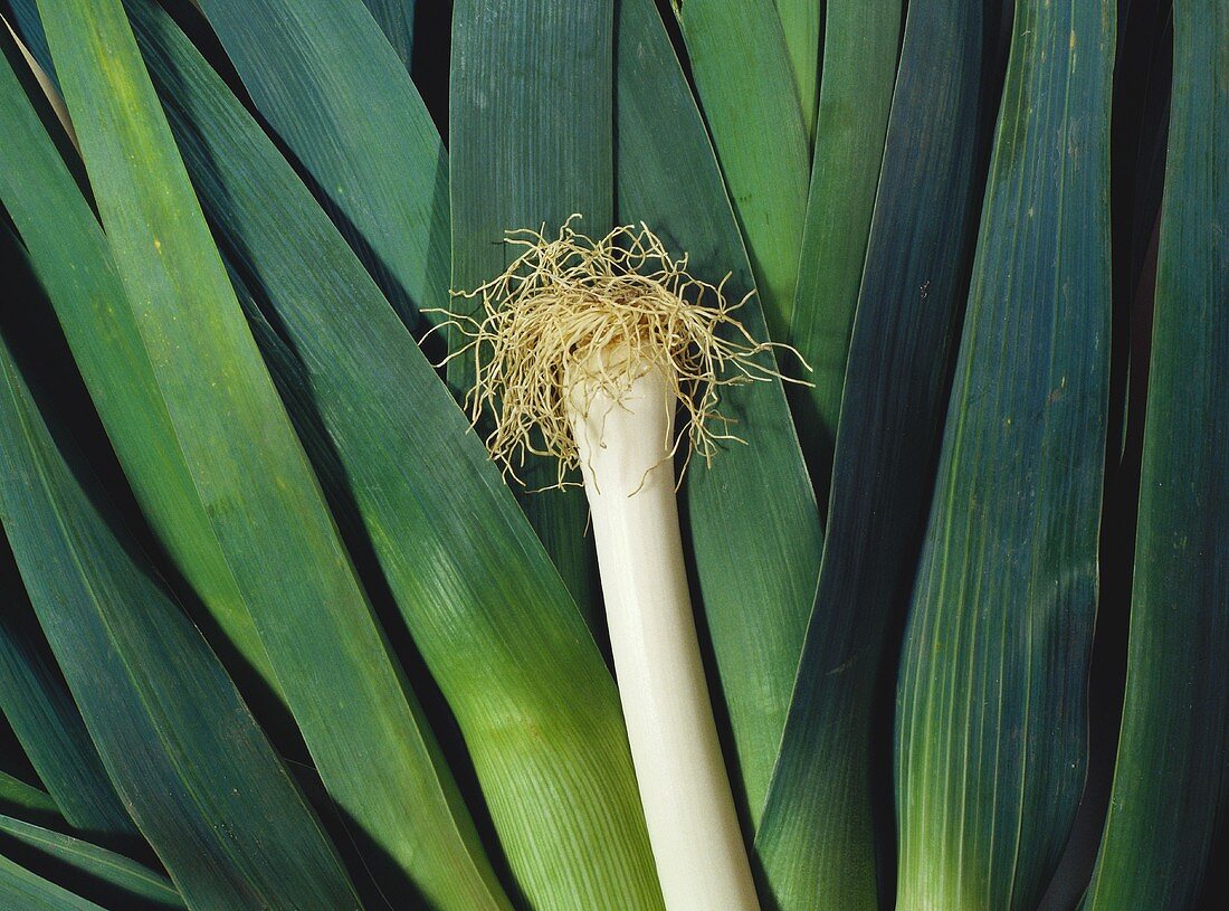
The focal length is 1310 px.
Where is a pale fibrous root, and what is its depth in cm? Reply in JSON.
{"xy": [601, 341], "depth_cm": 33.5}
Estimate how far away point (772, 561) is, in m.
0.346
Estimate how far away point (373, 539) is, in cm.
34.6
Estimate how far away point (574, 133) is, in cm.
35.6
